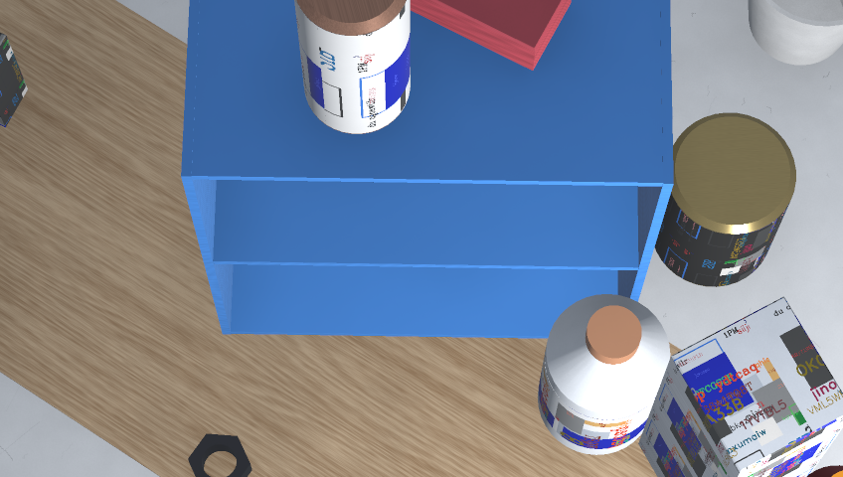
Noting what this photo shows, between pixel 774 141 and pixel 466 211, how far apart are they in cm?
18.9

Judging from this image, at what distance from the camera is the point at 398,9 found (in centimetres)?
110.9

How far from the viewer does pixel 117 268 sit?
4.934ft

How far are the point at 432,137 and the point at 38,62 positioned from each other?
0.405 meters

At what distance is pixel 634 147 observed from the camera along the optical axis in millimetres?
1228

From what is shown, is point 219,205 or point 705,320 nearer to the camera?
point 219,205

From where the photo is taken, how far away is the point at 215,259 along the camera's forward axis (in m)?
1.355

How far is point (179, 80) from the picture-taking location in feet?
5.061

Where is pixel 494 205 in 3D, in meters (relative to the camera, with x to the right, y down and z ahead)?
(0.040, -0.018, 1.365)

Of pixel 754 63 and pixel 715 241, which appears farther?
pixel 754 63

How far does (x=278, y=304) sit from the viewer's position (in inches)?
58.73

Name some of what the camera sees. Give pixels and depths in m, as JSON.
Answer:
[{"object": "bottle", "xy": [601, 373], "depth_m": 1.359}, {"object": "can", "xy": [725, 199], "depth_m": 1.404}]

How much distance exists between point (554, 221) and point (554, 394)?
104mm

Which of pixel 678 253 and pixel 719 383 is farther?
pixel 678 253

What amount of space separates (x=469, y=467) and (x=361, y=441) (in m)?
0.066

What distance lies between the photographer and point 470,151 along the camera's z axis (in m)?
1.227

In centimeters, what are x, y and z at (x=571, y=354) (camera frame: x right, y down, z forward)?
(8.3, 6.4, 136.8)

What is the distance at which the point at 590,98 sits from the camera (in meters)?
1.236
